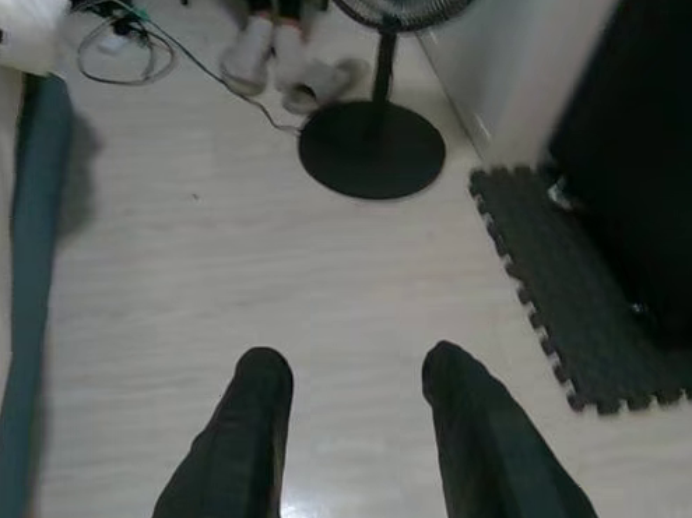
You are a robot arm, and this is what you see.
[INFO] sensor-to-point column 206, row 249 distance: 39.6 inches
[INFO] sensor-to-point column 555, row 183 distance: 44.7 inches
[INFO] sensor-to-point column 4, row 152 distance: 28.8 inches
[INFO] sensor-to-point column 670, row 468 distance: 33.6 inches
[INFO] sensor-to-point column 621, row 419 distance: 35.0 inches
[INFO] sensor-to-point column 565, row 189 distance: 44.2 inches
